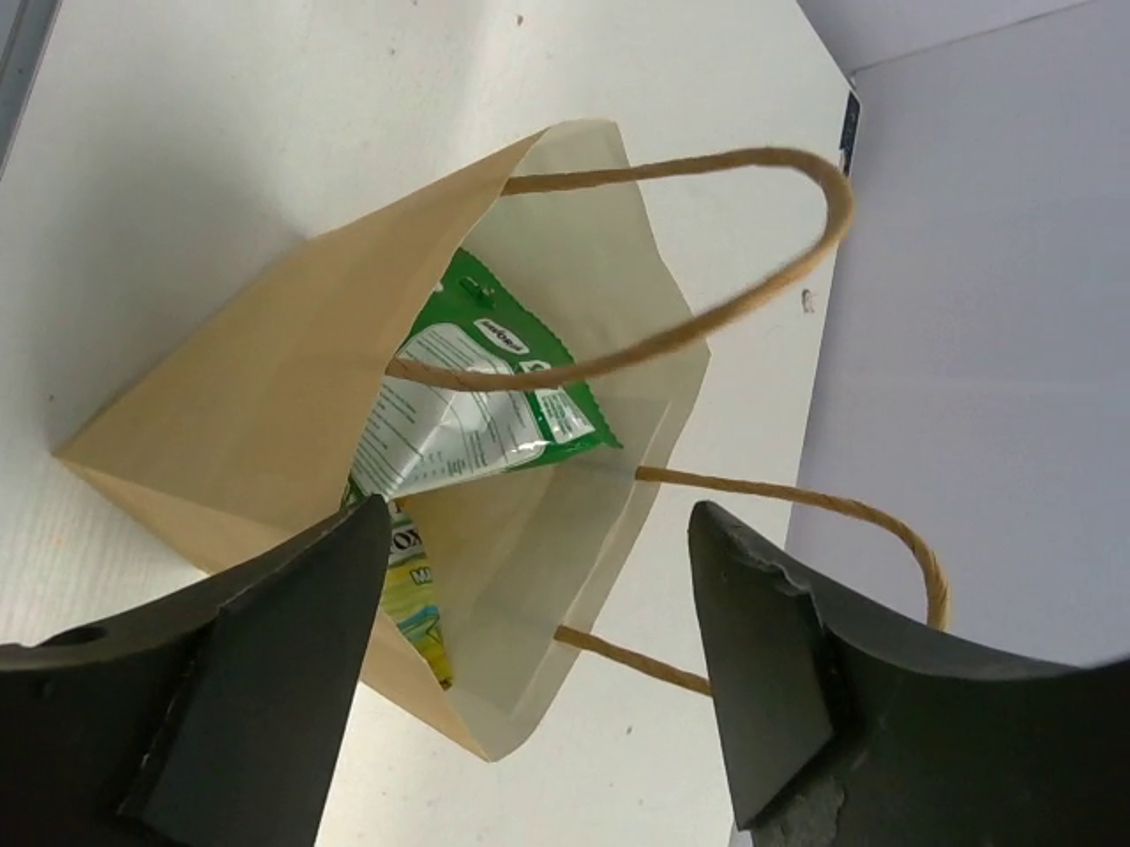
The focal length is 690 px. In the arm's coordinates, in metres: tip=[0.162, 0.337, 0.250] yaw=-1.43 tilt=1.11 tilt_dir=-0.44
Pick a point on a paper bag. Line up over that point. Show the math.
Paper bag: pixel (225, 450)
Going straight down, the gripper lands at: (352, 482)
Error right in the image ≈ -0.027 m
Error up in the image ≈ 0.010 m
Image right, in the arm's axes = (cos(yaw), sin(yaw)) = (cos(-1.43), sin(-1.43)) = (0.140, -0.990)
Image up, in the arm's axes = (-sin(yaw), cos(yaw)) = (0.990, 0.140)
Move = error right × image right + error up × image up = -0.027 × (0.140, -0.990) + 0.010 × (0.990, 0.140) = (0.006, 0.028) m
New position = tip + move = (0.162, 0.337) + (0.006, 0.028) = (0.168, 0.365) m
Distance to move = √(0.006² + 0.028²) = 0.029 m
Already lined up (within 0.02 m)? 0.029 ≥ 0.02, so no
